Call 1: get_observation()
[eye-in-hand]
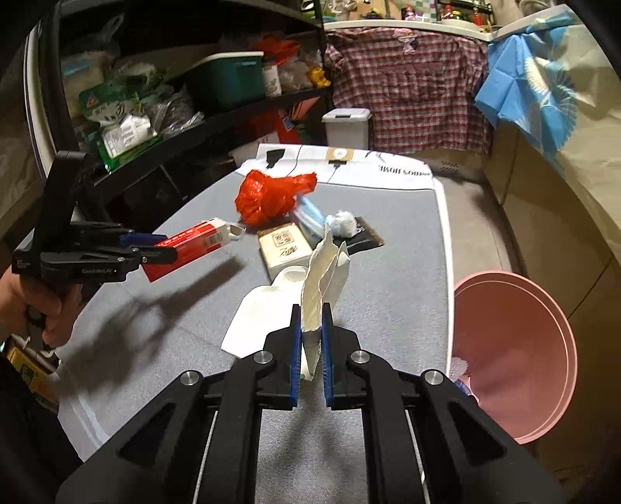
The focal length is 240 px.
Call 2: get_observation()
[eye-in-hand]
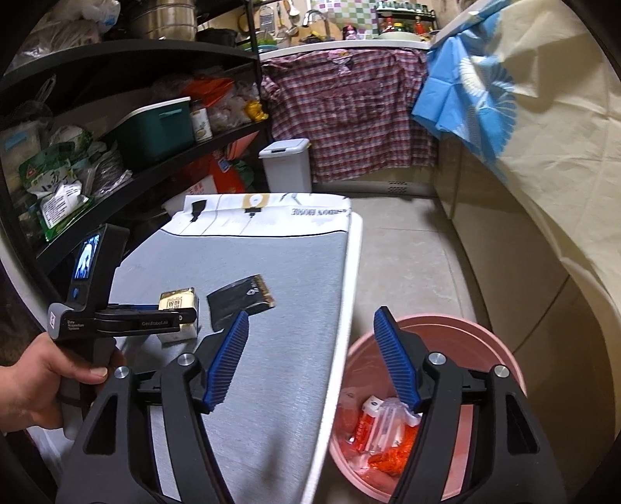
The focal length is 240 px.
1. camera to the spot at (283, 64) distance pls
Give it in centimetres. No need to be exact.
I'd say 84 cm.
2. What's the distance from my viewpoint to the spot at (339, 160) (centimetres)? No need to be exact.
It's 108 cm away.
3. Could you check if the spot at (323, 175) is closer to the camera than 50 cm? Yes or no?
no
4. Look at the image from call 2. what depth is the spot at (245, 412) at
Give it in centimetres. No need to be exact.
The camera is 18 cm from the spot at (245, 412).
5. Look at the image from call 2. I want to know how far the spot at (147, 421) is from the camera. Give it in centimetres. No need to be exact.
The depth is 5 cm.
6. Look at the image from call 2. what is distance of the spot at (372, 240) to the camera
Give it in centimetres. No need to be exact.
Maybe 91 cm.
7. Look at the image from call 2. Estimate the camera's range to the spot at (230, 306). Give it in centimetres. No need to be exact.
Approximately 29 cm.
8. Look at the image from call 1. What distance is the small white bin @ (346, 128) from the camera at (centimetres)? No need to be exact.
90 cm or so.
